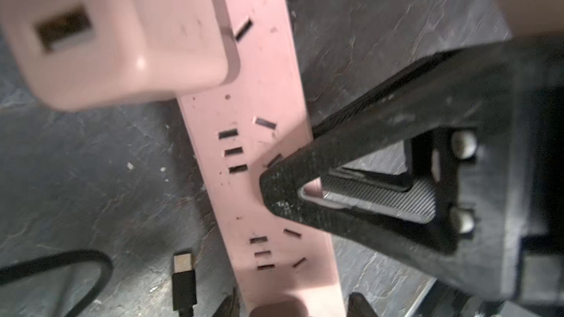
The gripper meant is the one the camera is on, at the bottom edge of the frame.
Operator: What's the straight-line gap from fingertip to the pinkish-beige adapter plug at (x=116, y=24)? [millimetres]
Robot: That's about 95 millimetres.
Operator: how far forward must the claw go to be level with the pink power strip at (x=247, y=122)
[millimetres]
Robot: About 23 millimetres.
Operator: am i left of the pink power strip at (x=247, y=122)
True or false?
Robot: False.
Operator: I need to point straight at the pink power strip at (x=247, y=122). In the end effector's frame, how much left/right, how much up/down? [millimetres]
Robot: It's 16 millimetres left and 62 millimetres up in the gripper's frame.
